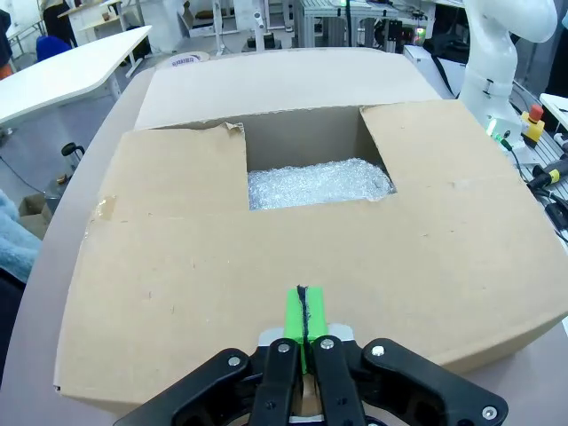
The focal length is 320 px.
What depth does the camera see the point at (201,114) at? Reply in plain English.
The distance between the lens and the point at (201,114) is 11.8 inches.
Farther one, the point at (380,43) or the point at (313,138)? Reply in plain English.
Between the point at (380,43) and the point at (313,138), the object deeper in the scene is the point at (380,43).
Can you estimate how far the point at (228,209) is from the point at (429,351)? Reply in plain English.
A straight line from the point at (429,351) to the point at (228,209) would be 6.2 inches long.
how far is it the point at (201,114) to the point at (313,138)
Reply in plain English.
From the point at (201,114) to the point at (313,138) it is 4.6 inches.
